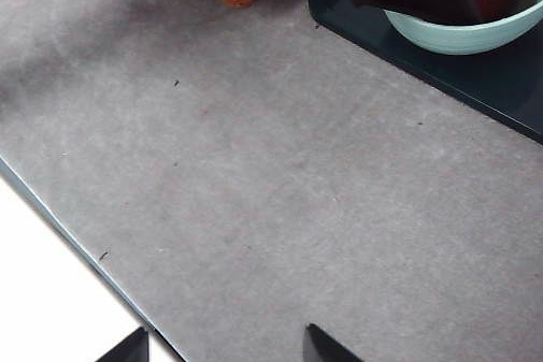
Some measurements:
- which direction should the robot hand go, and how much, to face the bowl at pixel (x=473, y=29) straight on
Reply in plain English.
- 0.145 metres to the right and 0.077 metres up, then it's aligned.
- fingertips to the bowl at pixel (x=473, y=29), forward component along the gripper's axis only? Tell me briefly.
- 0.202 metres or so.
